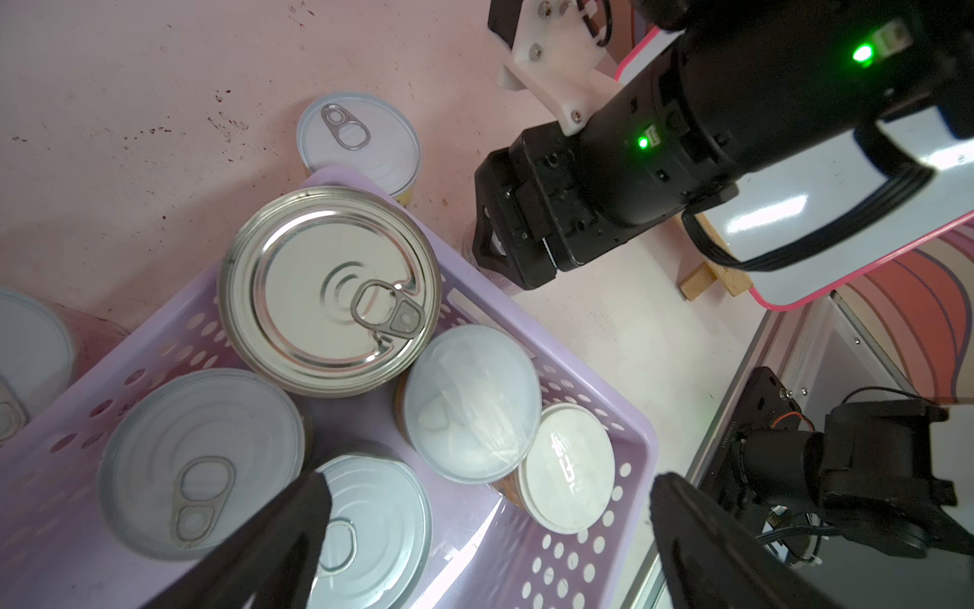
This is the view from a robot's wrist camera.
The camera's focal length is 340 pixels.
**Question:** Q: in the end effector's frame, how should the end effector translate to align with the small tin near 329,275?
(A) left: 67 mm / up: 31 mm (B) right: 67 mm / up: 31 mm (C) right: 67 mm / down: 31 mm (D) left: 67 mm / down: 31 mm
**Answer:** A

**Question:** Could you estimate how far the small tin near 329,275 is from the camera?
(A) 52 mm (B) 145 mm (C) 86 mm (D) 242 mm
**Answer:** B

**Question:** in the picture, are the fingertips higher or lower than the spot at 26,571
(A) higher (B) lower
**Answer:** A

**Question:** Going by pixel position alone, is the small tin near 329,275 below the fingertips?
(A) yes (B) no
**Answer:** B

